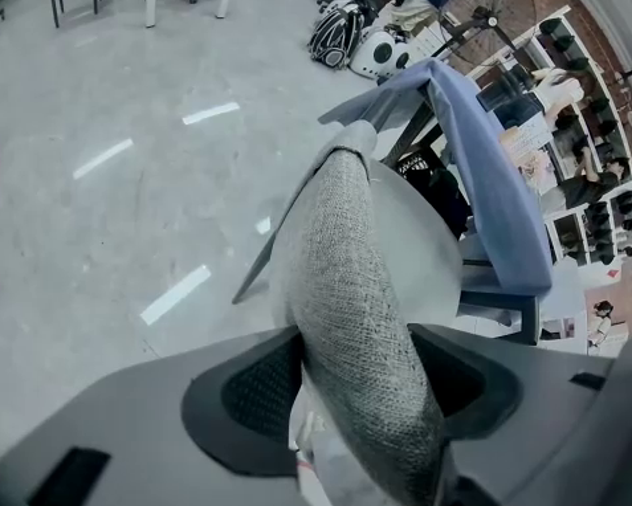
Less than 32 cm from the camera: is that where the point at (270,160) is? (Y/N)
N
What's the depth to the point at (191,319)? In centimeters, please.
about 58.8 cm
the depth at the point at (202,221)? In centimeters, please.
about 65.5 cm
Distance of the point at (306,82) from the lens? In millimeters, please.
about 975 mm
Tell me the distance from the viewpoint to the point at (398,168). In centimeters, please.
about 60.2 cm
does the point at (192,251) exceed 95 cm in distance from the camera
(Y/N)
N
